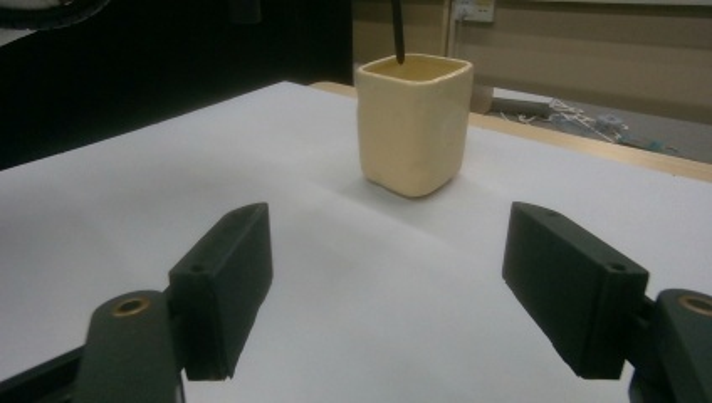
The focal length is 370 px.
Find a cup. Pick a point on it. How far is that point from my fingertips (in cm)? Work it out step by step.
Where the fingertips would meet: pixel (384, 222), depth ≈ 11.2 cm
Cup: pixel (413, 93), depth ≈ 28.0 cm
Forward = object depth − fingertip depth = 28.0 − 11.2 = 16.8 cm
Right of the fingertips ≈ 3.6 cm
Down from the fingertips ≈ -9.0 cm
Total distance = √(forward² + right² + down²) = √(16.8² + 3.6² + (-9.0)²) = 19.4 cm
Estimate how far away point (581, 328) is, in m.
0.073
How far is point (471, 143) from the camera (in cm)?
43.2
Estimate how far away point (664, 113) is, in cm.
130.3
